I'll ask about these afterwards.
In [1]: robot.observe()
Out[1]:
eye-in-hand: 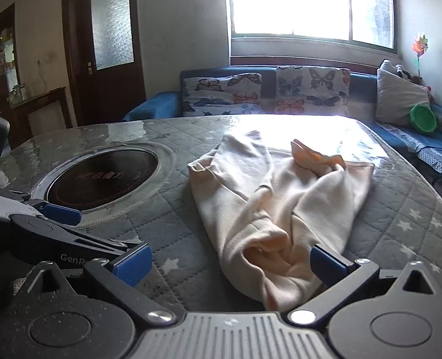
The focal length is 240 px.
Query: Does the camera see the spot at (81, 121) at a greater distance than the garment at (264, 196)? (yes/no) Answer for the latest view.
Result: Yes
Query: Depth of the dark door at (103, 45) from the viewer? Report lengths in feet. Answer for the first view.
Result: ~7.0ft
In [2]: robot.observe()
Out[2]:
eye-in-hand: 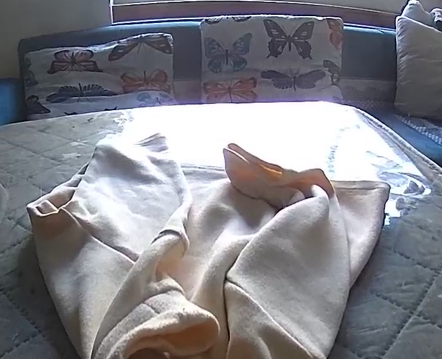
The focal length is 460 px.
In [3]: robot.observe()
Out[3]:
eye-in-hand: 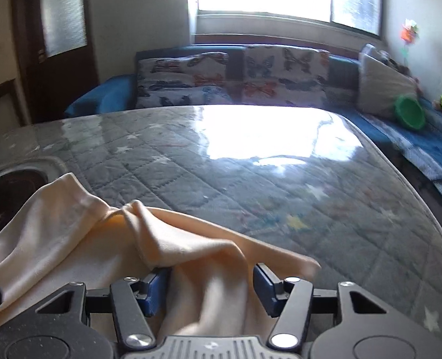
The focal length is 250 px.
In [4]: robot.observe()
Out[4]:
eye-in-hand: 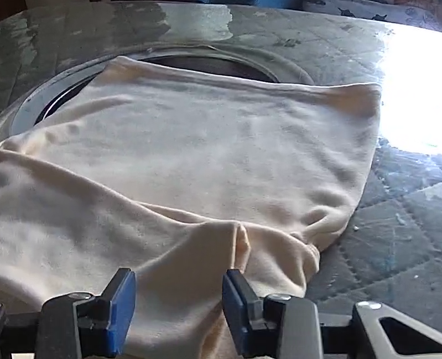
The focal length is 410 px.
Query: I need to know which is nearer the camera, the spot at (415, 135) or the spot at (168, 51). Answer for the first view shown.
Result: The spot at (415, 135)
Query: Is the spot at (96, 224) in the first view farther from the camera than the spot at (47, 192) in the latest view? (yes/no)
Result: Yes
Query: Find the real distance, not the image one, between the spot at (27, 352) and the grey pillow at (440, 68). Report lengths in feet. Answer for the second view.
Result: ~7.1ft
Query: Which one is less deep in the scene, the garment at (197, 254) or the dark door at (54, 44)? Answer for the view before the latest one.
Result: The garment
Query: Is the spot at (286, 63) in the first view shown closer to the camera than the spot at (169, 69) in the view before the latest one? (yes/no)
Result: No
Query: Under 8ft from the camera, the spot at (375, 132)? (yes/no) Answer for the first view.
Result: Yes
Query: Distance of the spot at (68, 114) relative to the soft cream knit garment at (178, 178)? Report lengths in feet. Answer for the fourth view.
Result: ~0.5ft
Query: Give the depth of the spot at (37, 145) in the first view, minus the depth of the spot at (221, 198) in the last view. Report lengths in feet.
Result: 1.4ft
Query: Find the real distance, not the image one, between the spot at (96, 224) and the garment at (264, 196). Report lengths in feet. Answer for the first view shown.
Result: ~0.7ft
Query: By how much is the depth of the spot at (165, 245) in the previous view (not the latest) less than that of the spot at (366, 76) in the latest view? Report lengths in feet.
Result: 0.9ft
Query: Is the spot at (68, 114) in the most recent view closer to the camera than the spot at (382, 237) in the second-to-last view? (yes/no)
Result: No
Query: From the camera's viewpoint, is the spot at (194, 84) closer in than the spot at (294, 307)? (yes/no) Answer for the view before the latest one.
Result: No
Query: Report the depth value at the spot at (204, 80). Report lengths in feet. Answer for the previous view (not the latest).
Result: ~5.2ft
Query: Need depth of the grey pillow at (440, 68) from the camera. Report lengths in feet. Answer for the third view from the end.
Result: ~6.3ft
